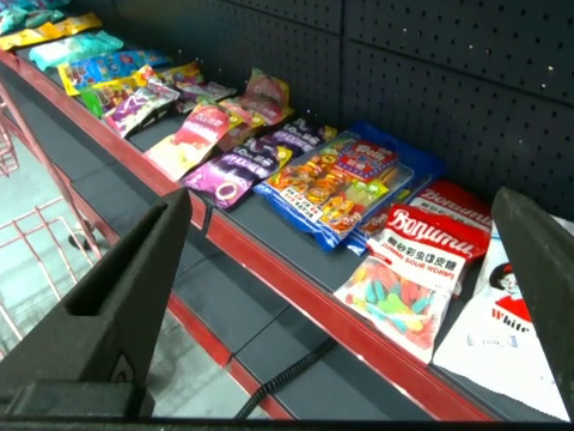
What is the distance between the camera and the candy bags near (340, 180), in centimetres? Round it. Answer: 56
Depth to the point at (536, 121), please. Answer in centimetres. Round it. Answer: 47
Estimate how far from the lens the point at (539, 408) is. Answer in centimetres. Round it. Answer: 35
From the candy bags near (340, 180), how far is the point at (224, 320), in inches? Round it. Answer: 20
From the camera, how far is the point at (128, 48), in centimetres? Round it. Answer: 109
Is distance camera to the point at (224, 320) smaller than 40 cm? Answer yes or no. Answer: No.
